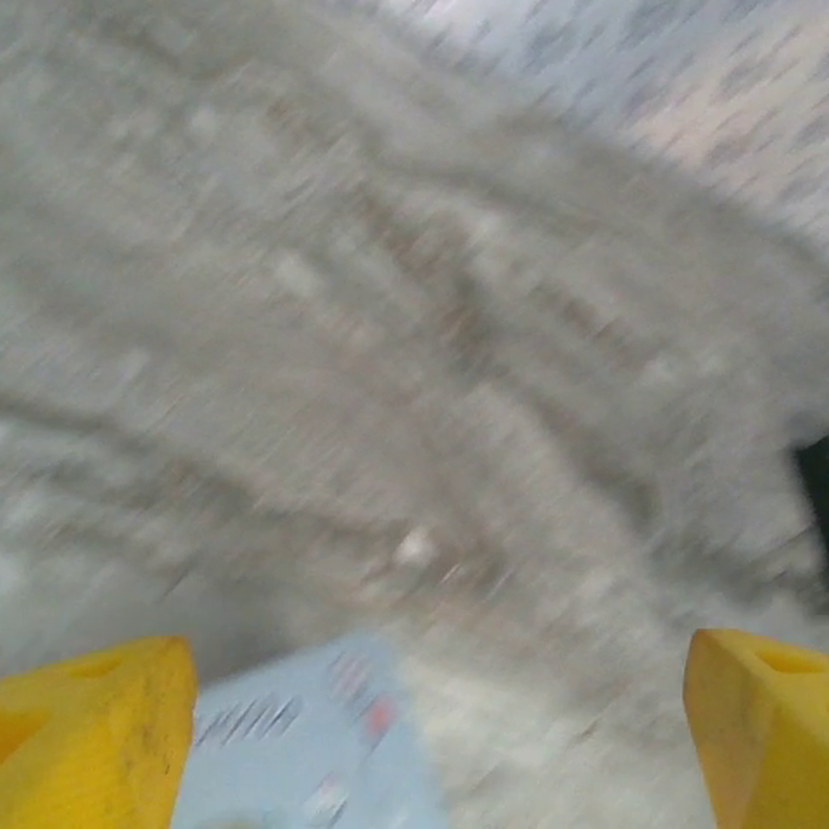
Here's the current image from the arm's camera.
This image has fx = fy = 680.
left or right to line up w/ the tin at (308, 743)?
left
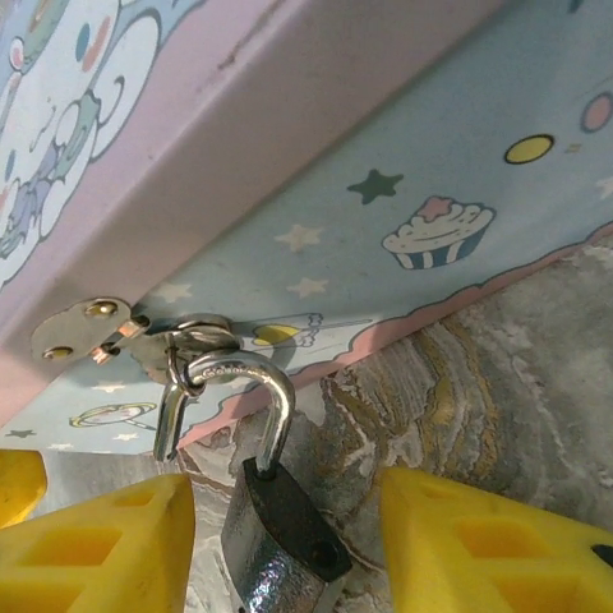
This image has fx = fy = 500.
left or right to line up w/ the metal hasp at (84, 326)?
left
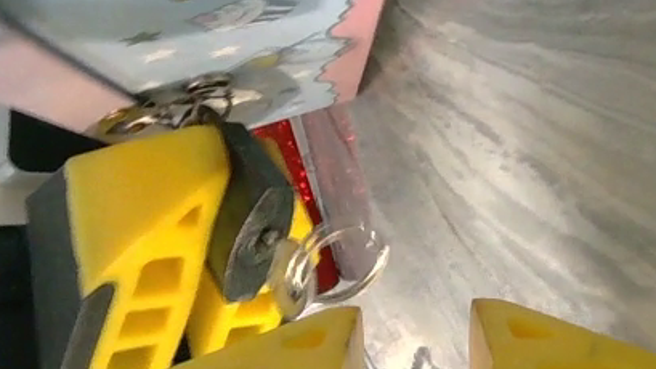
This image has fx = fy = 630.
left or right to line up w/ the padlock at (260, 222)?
left
